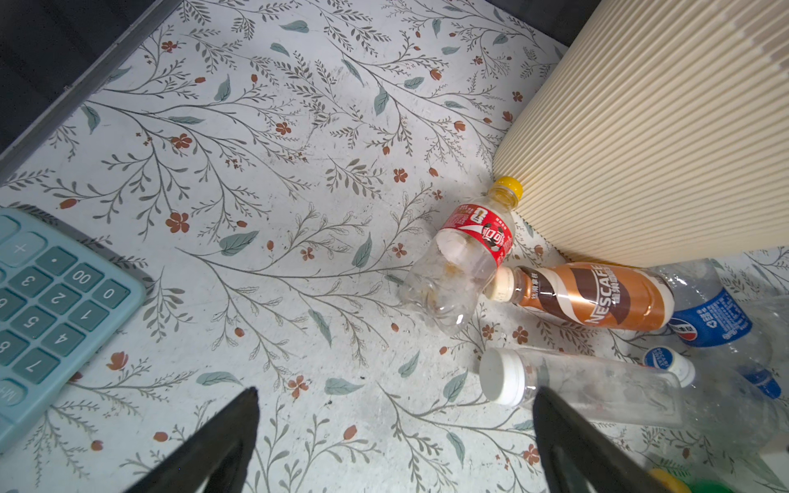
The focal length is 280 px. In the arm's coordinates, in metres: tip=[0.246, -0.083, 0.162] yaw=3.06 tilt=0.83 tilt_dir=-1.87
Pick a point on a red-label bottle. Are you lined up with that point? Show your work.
Red-label bottle: at (464, 264)
Going straight down, the gripper lands at: (351, 374)
Offset right in the picture ≈ 0.081 m
Offset up in the picture ≈ 0.077 m
Picture right, in the arm's axes = (cos(yaw), sin(yaw)) = (cos(3.06), sin(3.06)) = (-0.997, 0.082)
Picture up, in the arm's axes = (-sin(yaw), cos(yaw)) = (-0.082, -0.997)
Move = offset right × picture right + offset up × picture up = 0.081 × (-0.997, 0.082) + 0.077 × (-0.082, -0.997) = (-0.087, -0.070) m
New position = tip + move = (0.246, -0.083) + (-0.087, -0.070) = (0.159, -0.153) m
Distance to move = √((-0.087)² + (-0.070)²) = 0.112 m
Lined up (within 0.02 m)? 0.112 ≥ 0.02, so no
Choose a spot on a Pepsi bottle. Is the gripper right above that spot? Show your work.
Pepsi bottle: at (712, 319)
Going straight down, the gripper lands at: (351, 374)
Offset right in the picture ≈ 0.348 m
Offset up in the picture ≈ 0.040 m
Picture right, in the arm's axes = (cos(yaw), sin(yaw)) = (cos(3.06), sin(3.06)) = (-0.997, 0.082)
Picture up, in the arm's axes = (-sin(yaw), cos(yaw)) = (-0.082, -0.997)
Move = offset right × picture right + offset up × picture up = 0.348 × (-0.997, 0.082) + 0.040 × (-0.082, -0.997) = (-0.350, -0.011) m
New position = tip + move = (0.246, -0.083) + (-0.350, -0.011) = (-0.104, -0.094) m
Distance to move = √((-0.350)² + (-0.011)²) = 0.350 m
Lined up (within 0.02 m)? 0.350 ≥ 0.02, so no
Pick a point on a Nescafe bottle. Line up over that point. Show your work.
Nescafe bottle: at (597, 299)
Going straight down, the gripper lands at: (351, 374)
Offset right in the picture ≈ 0.209 m
Offset up in the picture ≈ 0.055 m
Picture right, in the arm's axes = (cos(yaw), sin(yaw)) = (cos(3.06), sin(3.06)) = (-0.997, 0.082)
Picture up, in the arm's axes = (-sin(yaw), cos(yaw)) = (-0.082, -0.997)
Move = offset right × picture right + offset up × picture up = 0.209 × (-0.997, 0.082) + 0.055 × (-0.082, -0.997) = (-0.213, -0.038) m
New position = tip + move = (0.246, -0.083) + (-0.213, -0.038) = (0.033, -0.121) m
Distance to move = √((-0.213)² + (-0.038)²) = 0.216 m
Lined up before moving (within 0.02 m)? 0.216 ≥ 0.02, so no
